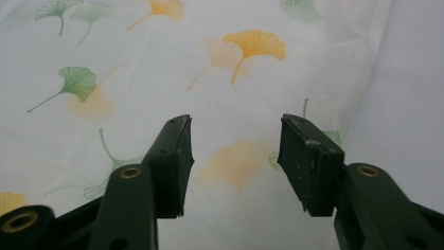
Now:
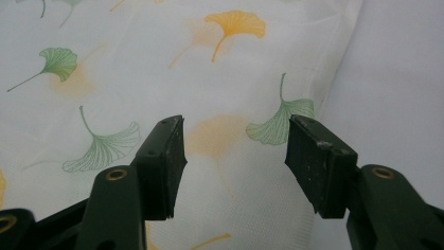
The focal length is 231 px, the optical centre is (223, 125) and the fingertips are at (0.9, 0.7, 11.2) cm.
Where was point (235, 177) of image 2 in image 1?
[259, 207]
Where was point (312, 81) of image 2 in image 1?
[337, 107]
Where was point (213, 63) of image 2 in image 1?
[233, 85]
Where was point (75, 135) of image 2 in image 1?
[96, 158]
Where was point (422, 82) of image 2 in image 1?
out of view
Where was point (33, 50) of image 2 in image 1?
[52, 69]
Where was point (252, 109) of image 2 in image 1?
[275, 136]
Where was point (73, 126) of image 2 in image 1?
[93, 150]
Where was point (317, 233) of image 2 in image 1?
out of view
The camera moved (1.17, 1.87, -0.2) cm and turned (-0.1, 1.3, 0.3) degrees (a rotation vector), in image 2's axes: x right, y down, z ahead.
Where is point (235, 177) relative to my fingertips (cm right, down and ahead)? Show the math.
Match in image 1: (259, 207)
Lens distortion: small
Corrected for the turn = (259, 207) rotated by (0.1, -1.3, -0.3) degrees = (254, 206)
Disparity in y = 206 − 177 = 29 px
Pixels from centre = 206 − 125 = 81 px
Depth = (focal length × move down − pixels from centre × move ahead) / disparity = (231 × 1.87 − 81 × (-0.2)) / 29 = (431.97 − (-16.2)) / 29 = 448.17 / 29 = 15.5 cm
Right of the camera = (x − centre x) × depth / focal length = (235 − 223) × 15.5 / 231 = 0.8 cm
Down from the camera = (y − centre y) × depth / focal length = (177 − 125) × 15.5 / 231 = 3.5 cm
From the fingertips = (right, down, depth) − fingertips = (0.8, 3.5, 15.5) − (0.9, 0.7, 11.2) = (-0.1, 2.8, 4.3) cm
Would the fingertips close on that exact spot? no
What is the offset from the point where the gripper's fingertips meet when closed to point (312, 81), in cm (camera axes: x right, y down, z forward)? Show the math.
Match in image 1: (337, 107)
Lens distortion: small
Corrected for the turn = (337, 107) rotated by (0.1, -1.3, -0.3) degrees = (330, 106)
Disparity in y = 106 − 81 = 25 px
Pixels from centre = 106 − 125 = -19 px
Depth = (focal length × move down − pixels from centre × move ahead) / disparity = (231 × 1.87 − (-19) × (-0.2)) / 25 = (431.97 − 3.8) / 25 = 428.17 / 25 = 17.1 cm
Right of the camera = (x − centre x) × depth / focal length = (312 − 223) × 17.1 / 231 = 6.6 cm
Down from the camera = (y − centre y) × depth / focal length = (81 − 125) × 17.1 / 231 = -3.3 cm
From the fingertips = (right, down, depth) − fingertips = (6.6, -3.3, 17.1) − (0.9, 0.7, 11.2) = (5.7, -4.0, 5.9) cm
Would the fingertips close on that exact spot? no
